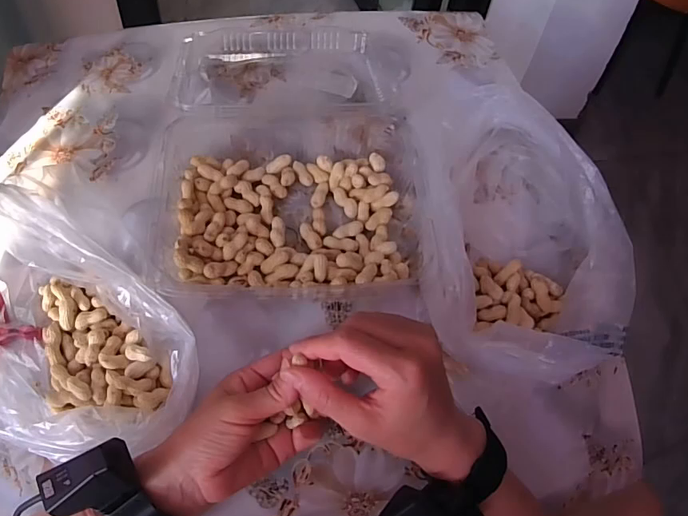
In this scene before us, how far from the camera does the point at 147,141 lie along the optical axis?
0.459m

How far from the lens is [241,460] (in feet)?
0.989

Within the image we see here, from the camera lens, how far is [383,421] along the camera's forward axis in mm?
283

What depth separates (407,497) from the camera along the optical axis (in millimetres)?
289

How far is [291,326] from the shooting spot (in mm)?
400

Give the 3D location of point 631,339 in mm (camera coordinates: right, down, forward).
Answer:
(693, 218, 1016)

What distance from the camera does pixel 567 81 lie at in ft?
3.482

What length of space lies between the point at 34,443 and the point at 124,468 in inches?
3.16

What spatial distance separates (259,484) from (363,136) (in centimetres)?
34.3

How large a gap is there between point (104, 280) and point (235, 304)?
0.122 meters

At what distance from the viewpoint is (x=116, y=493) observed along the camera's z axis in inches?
9.96

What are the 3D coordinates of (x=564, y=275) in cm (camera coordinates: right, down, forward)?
(21.0, 2.3, 43.2)

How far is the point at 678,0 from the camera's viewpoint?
0.979 meters

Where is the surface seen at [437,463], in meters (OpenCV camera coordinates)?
(0.065, 0.135, 0.298)

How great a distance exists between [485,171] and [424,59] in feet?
0.571

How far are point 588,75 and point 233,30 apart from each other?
3.103ft

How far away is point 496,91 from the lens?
1.421 feet

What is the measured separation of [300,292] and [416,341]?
125 millimetres
